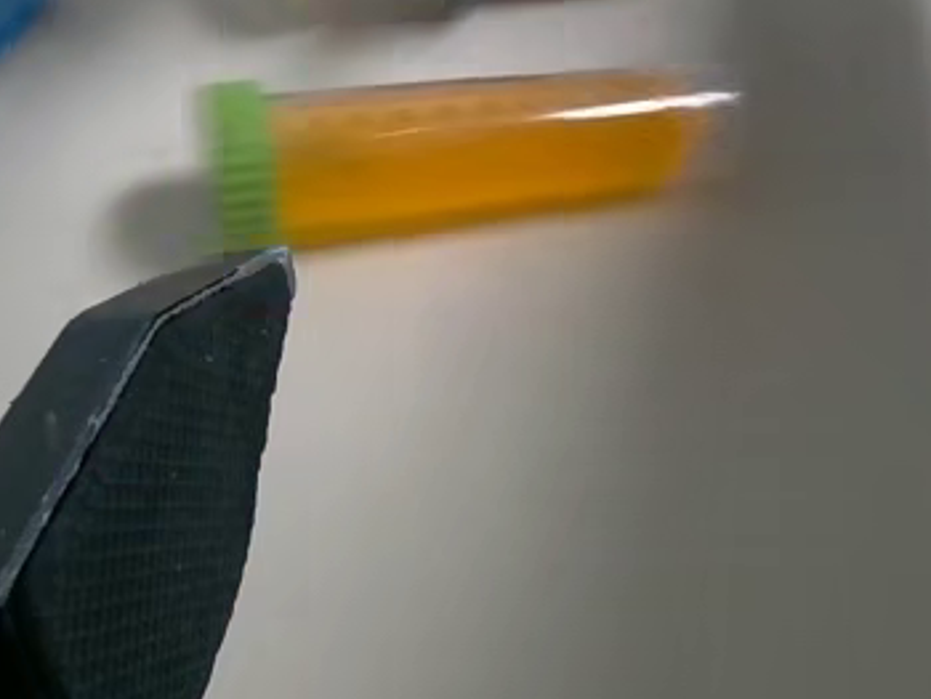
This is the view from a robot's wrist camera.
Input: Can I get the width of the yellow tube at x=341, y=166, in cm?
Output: 3.0 cm.
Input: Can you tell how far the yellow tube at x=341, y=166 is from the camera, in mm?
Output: 209 mm.
